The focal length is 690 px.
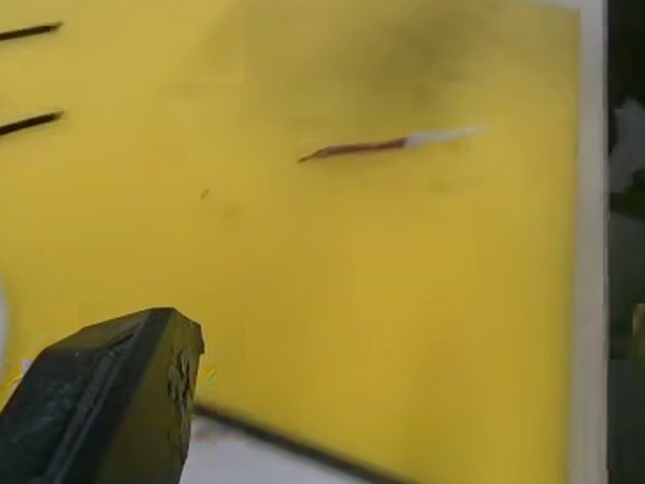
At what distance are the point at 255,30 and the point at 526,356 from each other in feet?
0.691

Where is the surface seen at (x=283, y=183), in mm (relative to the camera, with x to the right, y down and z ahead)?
(-14, -22, 268)

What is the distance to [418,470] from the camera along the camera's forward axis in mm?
192

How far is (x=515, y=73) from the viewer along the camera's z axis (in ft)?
1.174

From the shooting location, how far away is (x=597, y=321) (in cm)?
24.7

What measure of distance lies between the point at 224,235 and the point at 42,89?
107mm

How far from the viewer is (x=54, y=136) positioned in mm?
266

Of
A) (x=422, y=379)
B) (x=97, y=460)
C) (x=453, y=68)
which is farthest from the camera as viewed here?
(x=453, y=68)

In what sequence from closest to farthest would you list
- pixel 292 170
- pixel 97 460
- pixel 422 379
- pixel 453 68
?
pixel 97 460
pixel 422 379
pixel 292 170
pixel 453 68

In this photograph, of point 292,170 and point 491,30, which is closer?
point 292,170

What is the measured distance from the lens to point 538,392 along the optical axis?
0.218 metres

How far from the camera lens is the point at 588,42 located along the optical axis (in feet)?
1.345

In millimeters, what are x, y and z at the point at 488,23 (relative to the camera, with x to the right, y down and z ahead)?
(96, -125, 393)

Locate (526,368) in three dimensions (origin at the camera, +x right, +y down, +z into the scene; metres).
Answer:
(0.069, 0.042, 0.224)

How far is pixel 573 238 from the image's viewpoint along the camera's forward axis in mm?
274

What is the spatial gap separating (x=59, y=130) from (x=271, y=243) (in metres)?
0.096

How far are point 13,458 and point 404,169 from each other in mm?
239

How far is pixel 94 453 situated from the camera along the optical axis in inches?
2.45

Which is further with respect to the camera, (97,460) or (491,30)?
(491,30)

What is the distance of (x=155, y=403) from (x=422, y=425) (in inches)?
5.48

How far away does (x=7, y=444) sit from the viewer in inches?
2.49

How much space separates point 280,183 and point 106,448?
0.208 m
